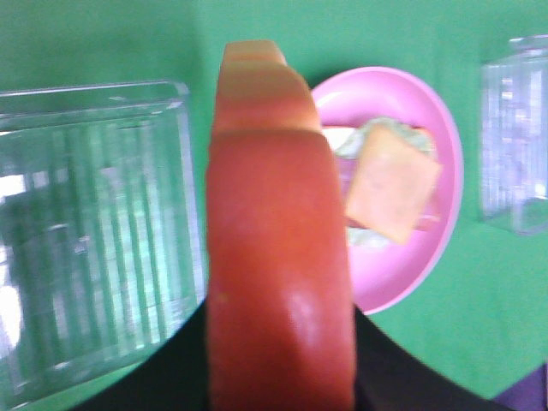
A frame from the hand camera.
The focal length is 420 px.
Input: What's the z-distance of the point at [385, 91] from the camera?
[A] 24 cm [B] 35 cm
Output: B
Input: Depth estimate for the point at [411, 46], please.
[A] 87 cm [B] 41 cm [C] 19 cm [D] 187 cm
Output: B
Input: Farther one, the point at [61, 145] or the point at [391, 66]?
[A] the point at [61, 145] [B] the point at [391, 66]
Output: B
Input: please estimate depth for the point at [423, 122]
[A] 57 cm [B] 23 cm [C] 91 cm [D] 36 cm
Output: D
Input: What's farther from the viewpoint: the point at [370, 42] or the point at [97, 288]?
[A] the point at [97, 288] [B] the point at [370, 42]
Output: B
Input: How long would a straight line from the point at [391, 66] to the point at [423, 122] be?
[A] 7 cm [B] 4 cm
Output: A
